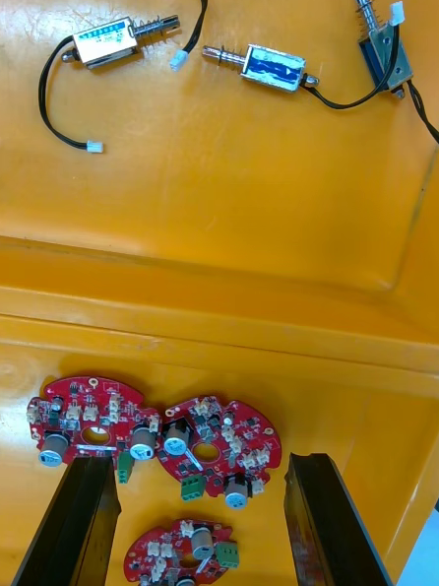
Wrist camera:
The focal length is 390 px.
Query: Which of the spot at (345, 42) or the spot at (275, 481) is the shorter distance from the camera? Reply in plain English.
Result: The spot at (345, 42).
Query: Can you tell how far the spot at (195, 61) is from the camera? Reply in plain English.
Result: I'd estimate 202 millimetres.
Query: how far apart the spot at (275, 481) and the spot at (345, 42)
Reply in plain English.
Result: I'd say 297 millimetres.
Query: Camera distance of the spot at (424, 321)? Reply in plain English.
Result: Roughly 218 millimetres from the viewpoint.
